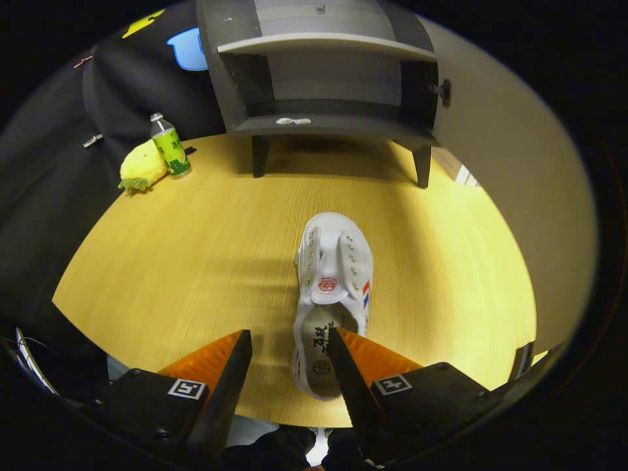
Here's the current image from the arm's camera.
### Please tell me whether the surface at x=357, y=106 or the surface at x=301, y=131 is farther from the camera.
The surface at x=357, y=106.

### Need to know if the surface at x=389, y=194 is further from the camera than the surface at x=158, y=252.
Yes.

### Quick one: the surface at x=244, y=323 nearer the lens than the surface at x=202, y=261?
Yes.

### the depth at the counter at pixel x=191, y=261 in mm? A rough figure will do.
282 mm.

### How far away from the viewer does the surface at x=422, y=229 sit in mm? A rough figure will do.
310 mm.

